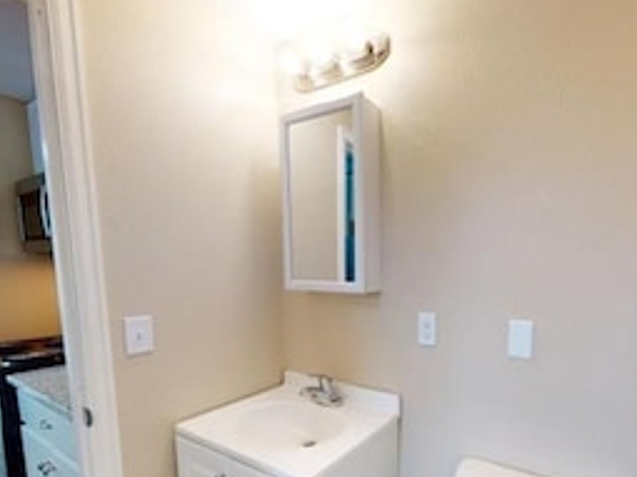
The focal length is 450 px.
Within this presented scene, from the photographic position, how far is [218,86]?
5.64 feet

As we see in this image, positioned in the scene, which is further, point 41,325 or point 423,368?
point 41,325

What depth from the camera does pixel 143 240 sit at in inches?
59.9

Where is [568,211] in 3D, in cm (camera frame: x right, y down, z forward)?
(70, -7, 110)

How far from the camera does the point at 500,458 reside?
3.90 feet

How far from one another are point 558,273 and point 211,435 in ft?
3.81

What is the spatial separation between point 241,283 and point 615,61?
1.37 metres

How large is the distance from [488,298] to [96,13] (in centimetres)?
134

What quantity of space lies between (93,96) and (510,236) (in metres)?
1.21

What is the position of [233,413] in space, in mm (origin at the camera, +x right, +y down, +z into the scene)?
(-253, 640, 1612)

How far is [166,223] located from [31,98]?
6.23 feet

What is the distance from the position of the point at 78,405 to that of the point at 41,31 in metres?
1.01

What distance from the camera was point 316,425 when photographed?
161 centimetres

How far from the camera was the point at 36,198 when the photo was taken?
9.19 ft

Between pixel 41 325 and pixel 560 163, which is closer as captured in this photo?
pixel 560 163

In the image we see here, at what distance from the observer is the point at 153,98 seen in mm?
1571

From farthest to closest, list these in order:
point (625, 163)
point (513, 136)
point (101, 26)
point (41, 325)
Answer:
point (41, 325)
point (101, 26)
point (513, 136)
point (625, 163)

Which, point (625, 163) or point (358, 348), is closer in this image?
point (625, 163)

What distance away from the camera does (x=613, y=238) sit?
1013 mm

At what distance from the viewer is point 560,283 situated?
3.61 feet

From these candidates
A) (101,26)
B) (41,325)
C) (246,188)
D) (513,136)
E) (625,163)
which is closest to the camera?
(625,163)

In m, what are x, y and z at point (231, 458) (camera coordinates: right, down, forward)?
(-0.22, 0.67, 1.33)

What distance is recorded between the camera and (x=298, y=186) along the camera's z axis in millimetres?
1725
